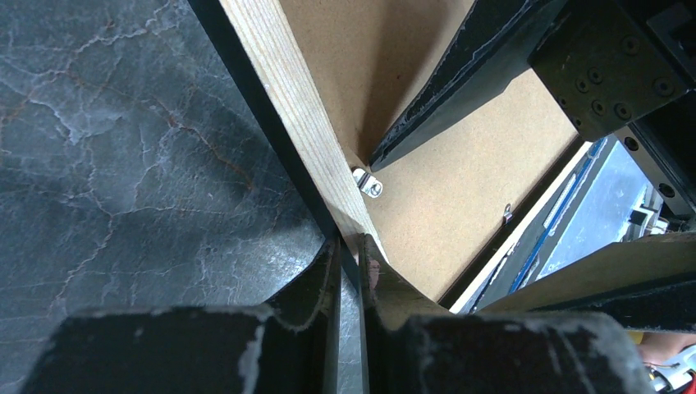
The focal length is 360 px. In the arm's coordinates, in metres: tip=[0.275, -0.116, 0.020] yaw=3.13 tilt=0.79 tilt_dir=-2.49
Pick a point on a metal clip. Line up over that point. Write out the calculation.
Metal clip: pixel (368, 184)
Where the gripper would land: (326, 227)
Offset right in the image: about 0.015 m
Offset up in the image: about 0.021 m
Image right, in the arm's axes = (cos(yaw), sin(yaw)) = (cos(3.13), sin(3.13)) = (-1.000, 0.012)
Image up, in the arm's axes = (-sin(yaw), cos(yaw)) = (-0.012, -1.000)
Move = offset right * image right + offset up * image up = 0.015 * (-1.000, 0.012) + 0.021 * (-0.012, -1.000) = (-0.015, -0.021) m
Target = tip + move = (0.275, -0.116) + (-0.015, -0.021) = (0.260, -0.137) m
Distance to move = sqrt((-0.015)^2 + (-0.021)^2) = 0.026 m
Already lined up (within 0.02 m)? 0.026 >= 0.02, so no
